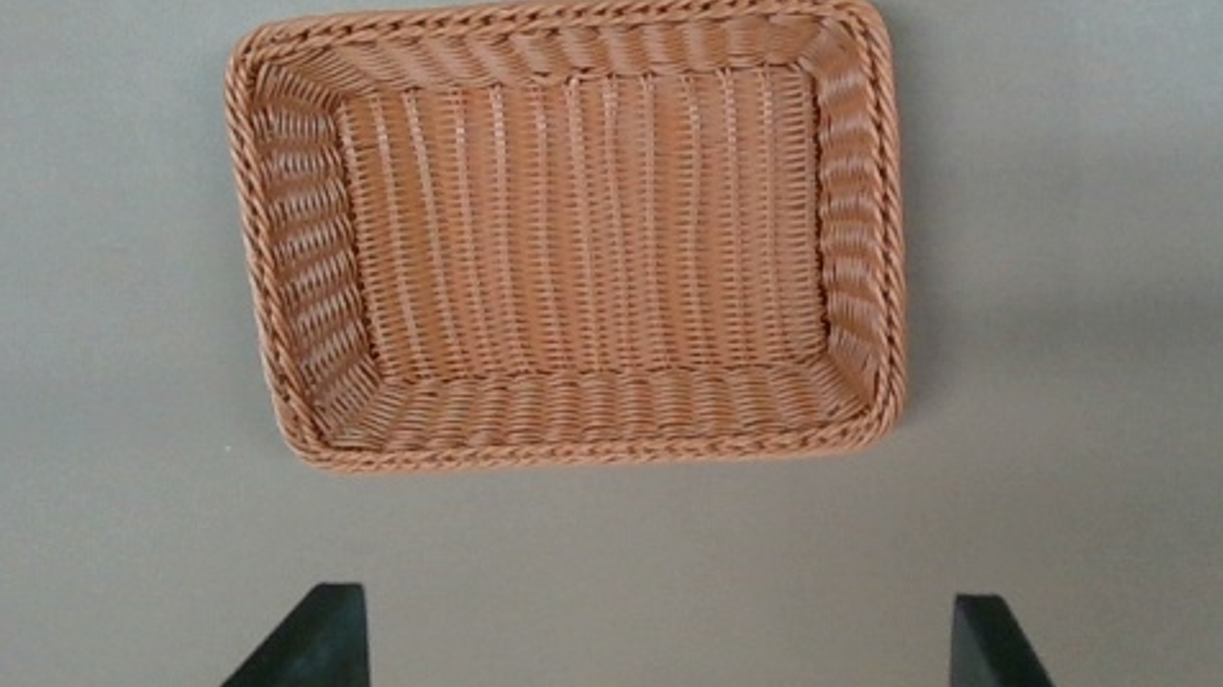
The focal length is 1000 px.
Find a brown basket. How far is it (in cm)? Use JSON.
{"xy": [552, 229], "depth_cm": 58.1}
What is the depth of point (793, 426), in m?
0.546
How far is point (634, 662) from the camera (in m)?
0.629
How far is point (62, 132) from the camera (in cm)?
58.0
